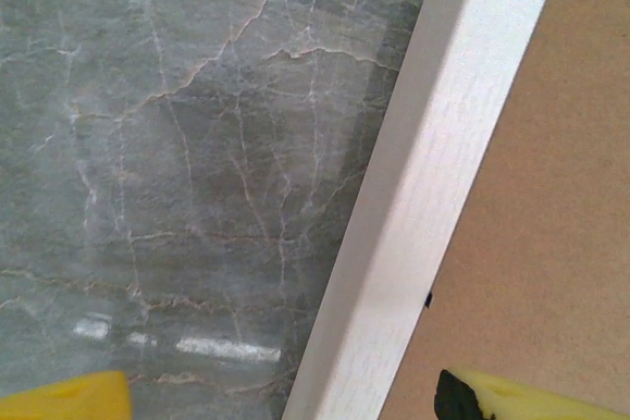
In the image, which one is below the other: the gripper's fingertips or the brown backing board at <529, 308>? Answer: The gripper's fingertips.
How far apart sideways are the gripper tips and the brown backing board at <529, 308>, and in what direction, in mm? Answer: Right: 85 mm.
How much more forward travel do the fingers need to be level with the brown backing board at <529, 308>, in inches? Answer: 2.1 in.
